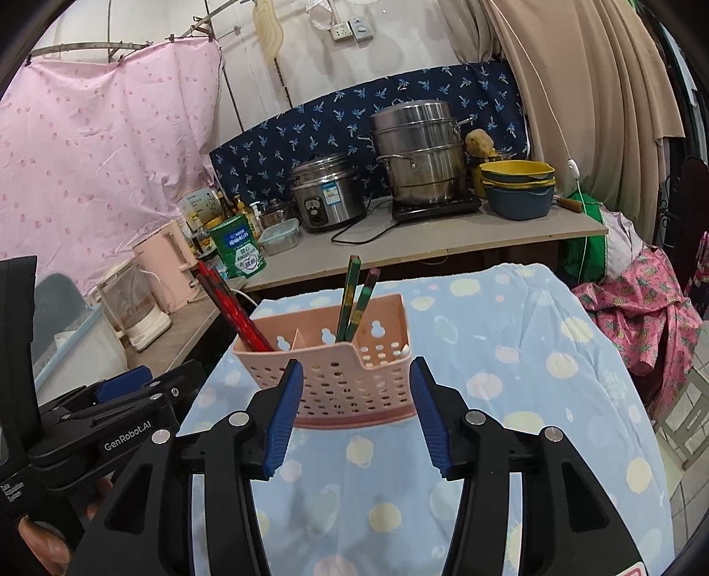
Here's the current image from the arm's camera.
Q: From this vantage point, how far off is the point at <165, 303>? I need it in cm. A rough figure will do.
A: 68
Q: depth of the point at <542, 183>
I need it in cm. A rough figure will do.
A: 55
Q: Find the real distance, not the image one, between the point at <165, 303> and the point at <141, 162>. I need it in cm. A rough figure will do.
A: 62
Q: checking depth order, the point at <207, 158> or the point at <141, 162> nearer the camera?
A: point at <141, 162>
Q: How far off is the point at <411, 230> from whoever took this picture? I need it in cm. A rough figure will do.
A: 77
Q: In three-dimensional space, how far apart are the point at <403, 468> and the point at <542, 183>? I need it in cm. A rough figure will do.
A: 72
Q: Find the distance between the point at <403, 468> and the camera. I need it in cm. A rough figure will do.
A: 26
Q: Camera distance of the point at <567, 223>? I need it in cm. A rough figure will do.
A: 57
